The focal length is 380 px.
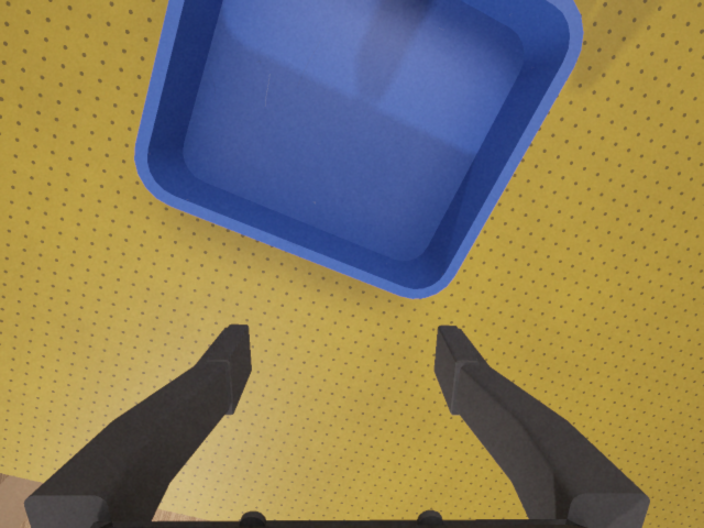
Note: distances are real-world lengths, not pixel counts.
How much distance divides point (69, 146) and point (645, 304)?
0.34 metres

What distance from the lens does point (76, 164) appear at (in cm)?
19.8

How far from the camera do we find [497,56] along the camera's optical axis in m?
0.18

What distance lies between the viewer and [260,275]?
223 mm

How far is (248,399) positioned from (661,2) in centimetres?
31.2

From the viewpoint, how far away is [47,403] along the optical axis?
0.25 meters

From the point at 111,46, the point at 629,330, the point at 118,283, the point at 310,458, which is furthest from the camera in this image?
the point at 310,458

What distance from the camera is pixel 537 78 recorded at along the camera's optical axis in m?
0.17

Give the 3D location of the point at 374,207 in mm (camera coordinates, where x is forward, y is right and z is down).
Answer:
(208, 12, -31)

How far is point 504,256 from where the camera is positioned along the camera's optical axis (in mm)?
224

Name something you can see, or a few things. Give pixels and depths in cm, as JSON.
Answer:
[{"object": "tray", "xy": [352, 123], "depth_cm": 19.2}]

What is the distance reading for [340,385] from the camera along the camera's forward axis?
0.829ft

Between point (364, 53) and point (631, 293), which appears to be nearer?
point (364, 53)

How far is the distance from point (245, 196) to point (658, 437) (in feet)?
1.09

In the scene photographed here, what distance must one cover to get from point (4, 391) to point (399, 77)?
1.005 ft

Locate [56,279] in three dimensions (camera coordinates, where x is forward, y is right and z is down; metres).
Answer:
(0.220, -0.170, 0.009)

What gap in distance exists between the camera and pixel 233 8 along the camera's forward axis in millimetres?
173

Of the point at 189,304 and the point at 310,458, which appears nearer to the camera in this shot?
the point at 189,304
